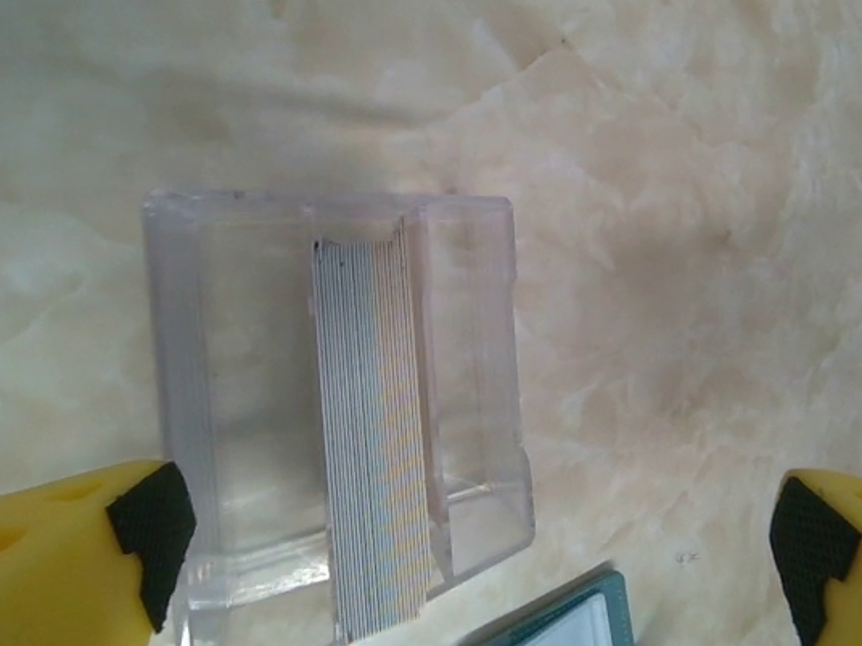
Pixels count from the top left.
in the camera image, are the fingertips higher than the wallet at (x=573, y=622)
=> Yes.
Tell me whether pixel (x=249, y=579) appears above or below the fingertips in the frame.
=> In the frame, pixel (x=249, y=579) is below the fingertips.
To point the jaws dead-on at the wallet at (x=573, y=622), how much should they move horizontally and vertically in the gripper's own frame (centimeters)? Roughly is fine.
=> Move 4 cm right and 16 cm down.
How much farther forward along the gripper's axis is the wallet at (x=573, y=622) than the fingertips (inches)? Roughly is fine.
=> The wallet at (x=573, y=622): 3 in.
